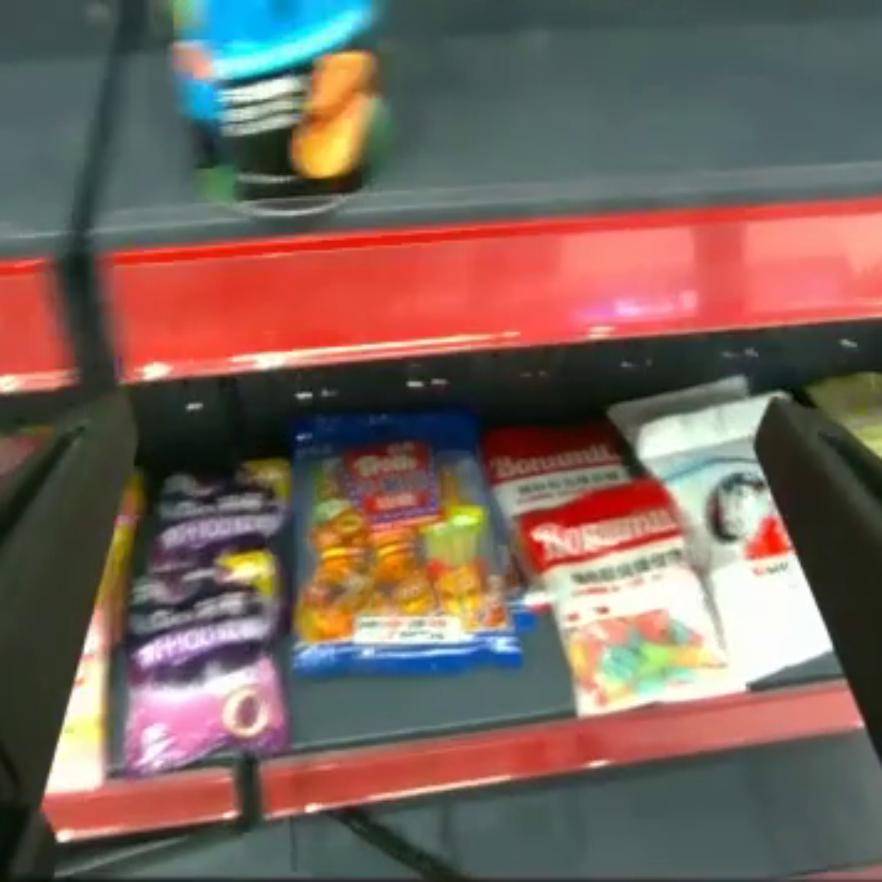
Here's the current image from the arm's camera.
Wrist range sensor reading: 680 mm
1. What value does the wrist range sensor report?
The wrist range sensor reports 680 mm.
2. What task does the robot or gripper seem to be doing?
It seems to be reaching toward a store-style shelf to pick up or place packaged snacks.
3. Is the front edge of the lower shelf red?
Yes, the lower shelf has a red front edge.
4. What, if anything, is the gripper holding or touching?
The gripper does not appear to be holding anything; its jaws are open and empty.
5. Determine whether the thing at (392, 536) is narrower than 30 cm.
Yes.
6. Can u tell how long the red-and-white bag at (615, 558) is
Roughly 15.9 cm.
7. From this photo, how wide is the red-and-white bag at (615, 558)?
Roughly 11.2 cm.
